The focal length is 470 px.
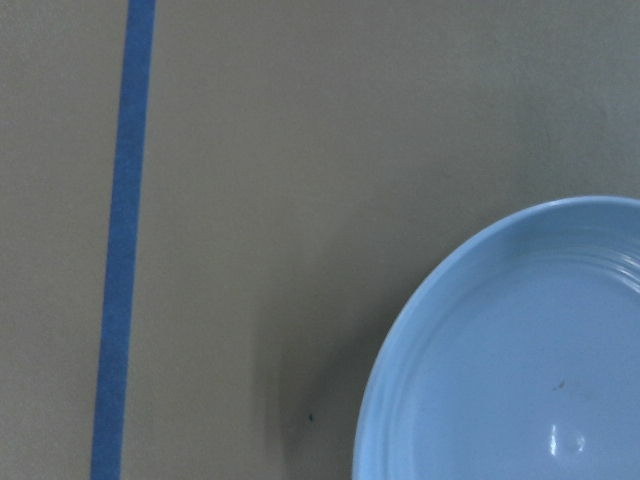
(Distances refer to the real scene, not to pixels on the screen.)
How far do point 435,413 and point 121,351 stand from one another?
4.69 inches

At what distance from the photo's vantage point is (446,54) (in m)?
0.201

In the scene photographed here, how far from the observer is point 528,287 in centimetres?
18.6

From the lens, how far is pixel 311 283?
18.3 centimetres

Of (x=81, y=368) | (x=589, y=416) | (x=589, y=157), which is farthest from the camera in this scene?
(x=589, y=157)

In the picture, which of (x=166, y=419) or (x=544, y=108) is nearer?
(x=166, y=419)

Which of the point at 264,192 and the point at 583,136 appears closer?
the point at 264,192

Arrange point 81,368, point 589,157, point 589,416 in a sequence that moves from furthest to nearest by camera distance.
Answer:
point 589,157 > point 589,416 > point 81,368

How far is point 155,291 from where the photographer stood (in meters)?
0.173

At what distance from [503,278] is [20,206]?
18.2 centimetres

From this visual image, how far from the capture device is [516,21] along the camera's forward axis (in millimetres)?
208

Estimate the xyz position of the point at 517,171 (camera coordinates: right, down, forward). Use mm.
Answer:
(86, -31, 203)

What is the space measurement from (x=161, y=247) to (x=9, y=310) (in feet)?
0.184

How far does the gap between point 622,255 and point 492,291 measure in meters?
0.055

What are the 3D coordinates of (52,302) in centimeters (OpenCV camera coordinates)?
(-9.6, 2.1, 16.6)

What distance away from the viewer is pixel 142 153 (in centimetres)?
17.5

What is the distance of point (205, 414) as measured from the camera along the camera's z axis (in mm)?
173

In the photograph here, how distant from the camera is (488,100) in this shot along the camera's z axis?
203 millimetres

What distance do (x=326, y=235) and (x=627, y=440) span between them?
14.8 cm

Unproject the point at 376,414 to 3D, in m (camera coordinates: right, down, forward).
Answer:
(0.020, 0.060, 0.164)

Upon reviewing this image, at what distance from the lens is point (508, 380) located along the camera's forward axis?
0.185 meters

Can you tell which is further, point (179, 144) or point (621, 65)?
point (621, 65)

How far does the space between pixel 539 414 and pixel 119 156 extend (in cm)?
19.2
